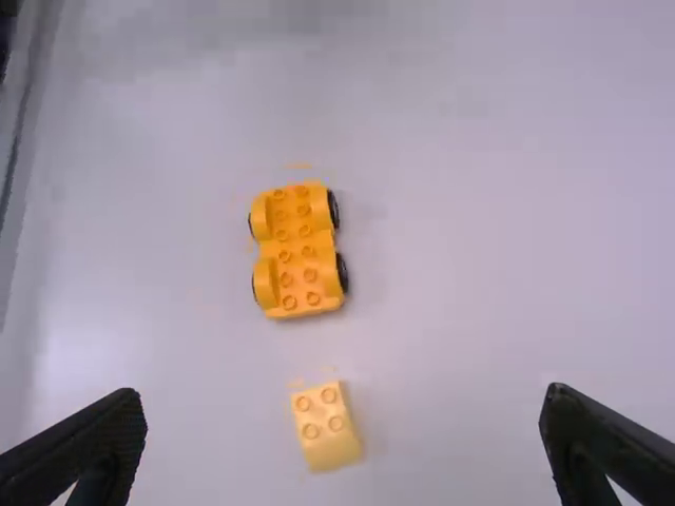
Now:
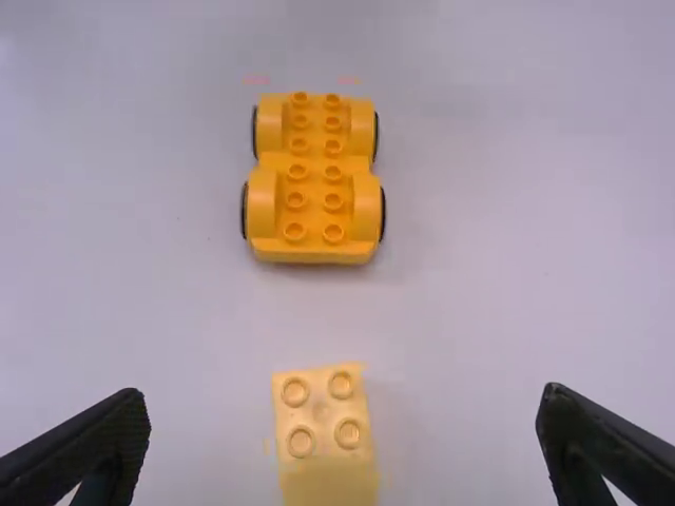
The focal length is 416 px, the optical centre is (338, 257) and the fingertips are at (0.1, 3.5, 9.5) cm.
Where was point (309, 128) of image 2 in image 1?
[286, 218]
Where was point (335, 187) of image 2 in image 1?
[309, 262]
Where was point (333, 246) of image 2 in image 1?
[314, 305]
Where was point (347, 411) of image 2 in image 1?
[334, 410]
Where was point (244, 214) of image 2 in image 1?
[255, 294]
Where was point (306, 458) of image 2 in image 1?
[315, 438]
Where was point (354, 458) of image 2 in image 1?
[341, 435]
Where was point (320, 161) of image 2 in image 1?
[297, 243]
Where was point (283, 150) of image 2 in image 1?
[272, 239]
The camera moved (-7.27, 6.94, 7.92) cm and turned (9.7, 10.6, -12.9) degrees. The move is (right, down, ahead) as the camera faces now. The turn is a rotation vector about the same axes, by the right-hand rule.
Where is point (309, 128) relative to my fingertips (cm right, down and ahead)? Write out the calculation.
Match in image 1: (286, 218)
Lens distortion: small
With the camera's turn undone = (286, 218) rotated by (-9.7, -10.6, 12.9) degrees = (208, 268)
Parallax in y = 268 − 128 = 140 px
Pixels from centre = 268 − 257 = 11 px
Depth = (focal length × move down − pixels from centre × move ahead) / parallax = (416 × 6.94 − 11 × 7.92) / 140 = (2887.04 − 87.12) / 140 = 2799.92 / 140 = 20.0 cm
Right of the camera = (x − centre x) × depth / focal length = (309 − 338) × 20.0 / 416 = -1.4 cm
Down from the camera = (y − centre y) × depth / focal length = (128 − 257) × 20.0 / 416 = -6.2 cm
Offset = (right, down, depth) − fingertips = (-1.4, -6.2, 20.0) − (0.1, 3.5, 9.5) = (-1.5, -9.7, 10.5) cm
If I closed now, would that point be between the fingertips? no
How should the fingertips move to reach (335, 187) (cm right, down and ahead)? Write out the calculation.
Match in image 1: (309, 262)
Lens distortion: small
With the camera's turn undone = (309, 262) rotated by (-9.7, -10.6, 12.9) degrees = (221, 318)
Parallax in y = 318 − 187 = 131 px
Pixels from centre = 318 − 257 = 61 px
Depth = (focal length × move down − pixels from centre × move ahead) / parallax = (416 × 6.94 − 61 × 7.92) / 131 = (2887.04 − 483.12) / 131 = 2403.92 / 131 = 18.4 cm
Right of the camera = (x − centre x) × depth / focal length = (335 − 338) × 18.4 / 416 = -0.1 cm
Down from the camera = (y − centre y) × depth / focal length = (187 − 257) × 18.4 / 416 = -3.1 cm
Offset = (right, down, depth) − fingertips = (-0.1, -3.1, 18.4) − (0.1, 3.5, 9.5) = (-0.2, -6.6, 8.9) cm
If I closed now, would that point be between the fingertips? no
